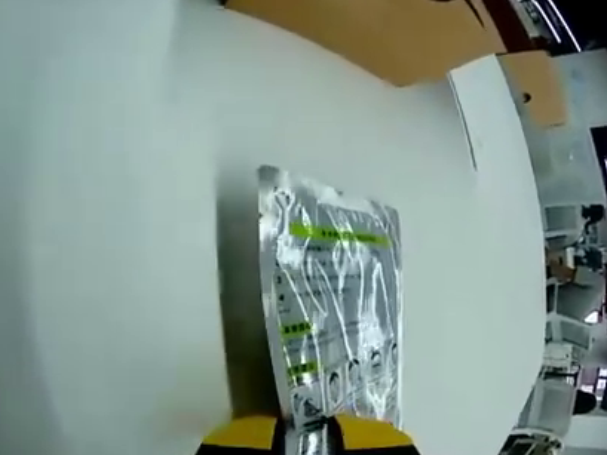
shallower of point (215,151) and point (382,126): Point (215,151).
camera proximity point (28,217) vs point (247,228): Point (28,217).
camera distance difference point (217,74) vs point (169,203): 2.2cm.
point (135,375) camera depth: 9.4cm.
